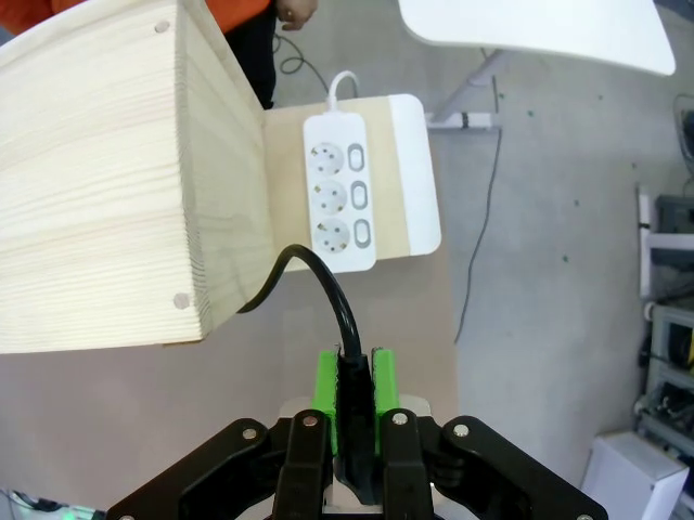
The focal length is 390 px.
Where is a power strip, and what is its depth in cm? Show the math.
Position in the image: (336, 151)
Endpoints: (333, 110), (345, 271)
Apparent size = √((345 - 333)² + (271 - 110)²) = 161 px
Physical size ≈ 17.9 cm
Depth = focal length × physical size / apparent size = 390 × 17.9 / 161 = 43.4 cm
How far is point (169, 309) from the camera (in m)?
0.170
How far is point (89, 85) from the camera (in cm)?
15.8
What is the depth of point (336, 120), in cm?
41.1
